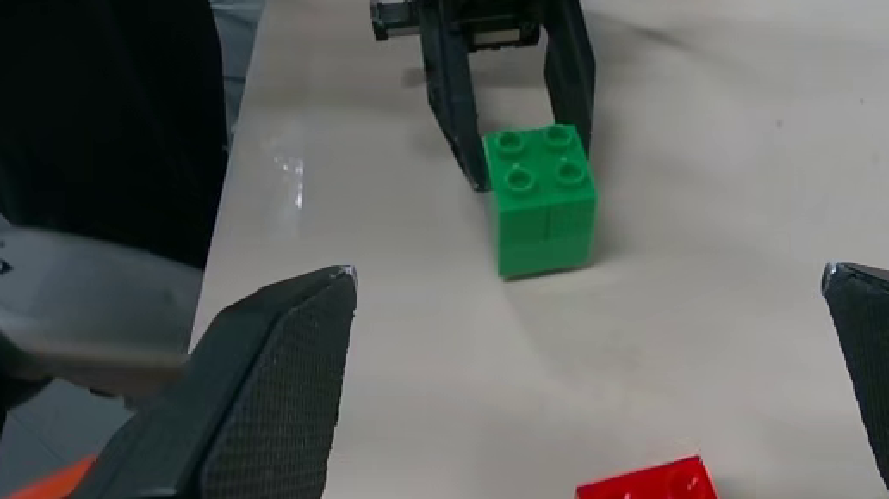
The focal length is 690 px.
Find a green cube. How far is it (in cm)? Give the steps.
Location: (541, 178)
Edges: (535, 130), (551, 268)
Size in pixels = sqrt((551 - 535)^2 + (268 - 130)^2) = 139 px
Actual size: about 4.5 cm
Depth = focal length * actual size / size in pixels = 690 * 4.5 / 139 = 22.3 cm
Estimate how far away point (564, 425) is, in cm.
19.5
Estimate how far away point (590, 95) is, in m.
0.246
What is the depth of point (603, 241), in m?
0.234
